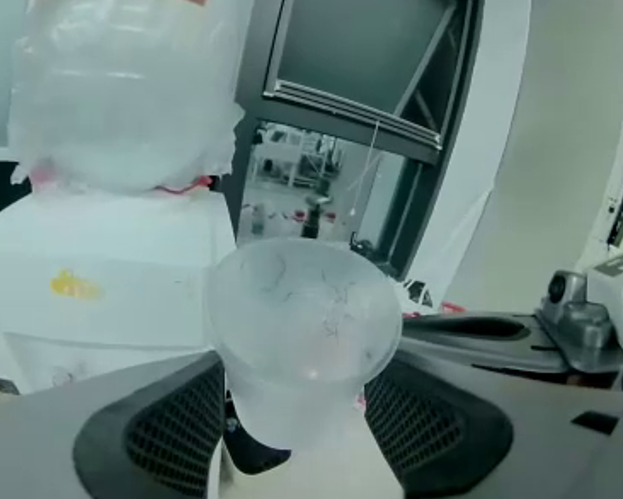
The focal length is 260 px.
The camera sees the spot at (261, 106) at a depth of 73 cm.
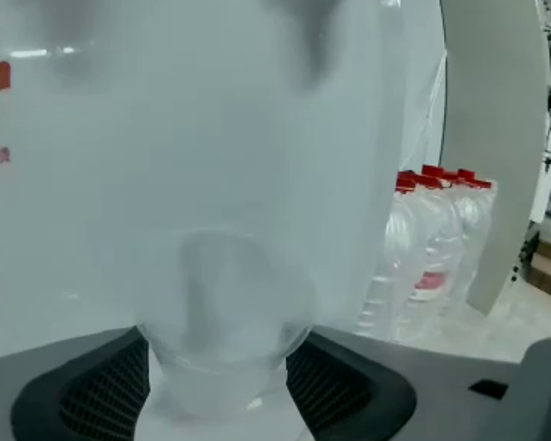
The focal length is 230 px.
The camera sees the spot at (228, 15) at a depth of 8 cm.
